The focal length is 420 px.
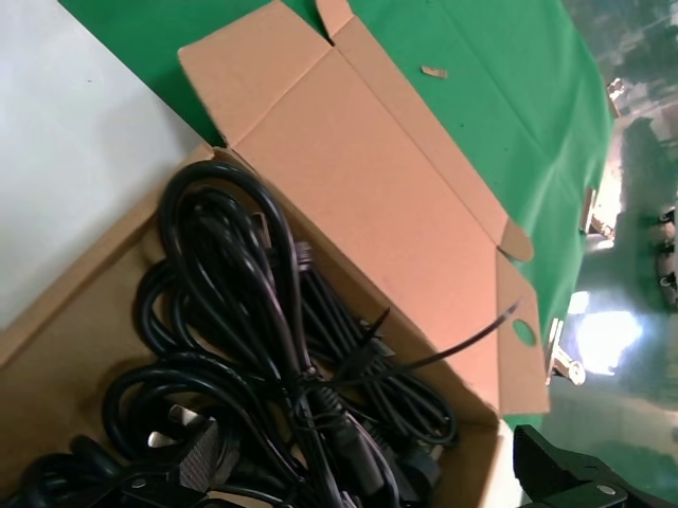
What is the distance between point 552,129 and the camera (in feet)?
1.709

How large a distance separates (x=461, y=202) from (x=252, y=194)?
225 mm

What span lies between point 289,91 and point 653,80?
4.402m

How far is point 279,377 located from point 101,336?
0.087 meters

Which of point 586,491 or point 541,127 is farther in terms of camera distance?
point 541,127

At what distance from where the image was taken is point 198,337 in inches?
8.59

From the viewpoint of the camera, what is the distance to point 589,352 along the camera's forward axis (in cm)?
215.8

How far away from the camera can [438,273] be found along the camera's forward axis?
313 millimetres

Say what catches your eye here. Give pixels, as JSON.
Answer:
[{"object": "black cables", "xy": [266, 350]}]

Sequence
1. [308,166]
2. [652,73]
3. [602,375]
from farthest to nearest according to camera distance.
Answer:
[652,73]
[602,375]
[308,166]

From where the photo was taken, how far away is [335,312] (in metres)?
0.249

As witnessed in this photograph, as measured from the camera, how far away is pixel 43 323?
16.0 centimetres

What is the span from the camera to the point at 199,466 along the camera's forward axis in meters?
0.130

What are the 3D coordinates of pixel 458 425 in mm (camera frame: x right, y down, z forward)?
(87, 127, 309)

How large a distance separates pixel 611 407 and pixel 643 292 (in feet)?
3.104

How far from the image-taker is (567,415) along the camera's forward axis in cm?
191.5

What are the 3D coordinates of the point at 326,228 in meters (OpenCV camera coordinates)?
(-0.008, -0.017, 0.242)
